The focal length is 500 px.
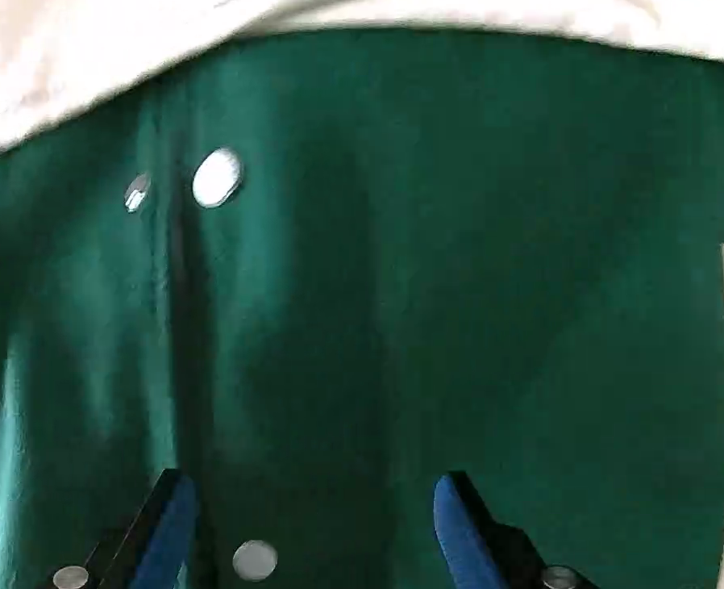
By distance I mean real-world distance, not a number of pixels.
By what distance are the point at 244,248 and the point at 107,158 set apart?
0.203 feet

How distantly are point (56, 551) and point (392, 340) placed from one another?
150mm

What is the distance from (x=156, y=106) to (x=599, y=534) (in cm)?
20.1

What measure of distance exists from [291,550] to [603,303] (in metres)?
0.12

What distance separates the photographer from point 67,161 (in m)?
0.15

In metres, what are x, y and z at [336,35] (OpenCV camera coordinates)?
(-0.006, -0.078, 0.135)

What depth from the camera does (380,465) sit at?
0.469ft

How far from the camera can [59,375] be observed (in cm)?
15.0

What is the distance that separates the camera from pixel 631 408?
13.7cm

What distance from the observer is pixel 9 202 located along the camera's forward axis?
151 mm

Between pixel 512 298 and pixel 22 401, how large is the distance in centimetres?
17.3

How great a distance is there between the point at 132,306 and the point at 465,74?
124 mm

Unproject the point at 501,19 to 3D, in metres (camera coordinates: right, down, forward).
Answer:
(0.043, -0.084, 0.131)

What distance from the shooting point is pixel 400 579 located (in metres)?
0.14

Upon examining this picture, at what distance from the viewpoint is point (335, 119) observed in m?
0.14

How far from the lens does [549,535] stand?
13.8cm

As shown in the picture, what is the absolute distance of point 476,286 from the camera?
13.9cm

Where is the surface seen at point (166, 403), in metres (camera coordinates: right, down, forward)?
(-0.061, 0.033, 0.144)
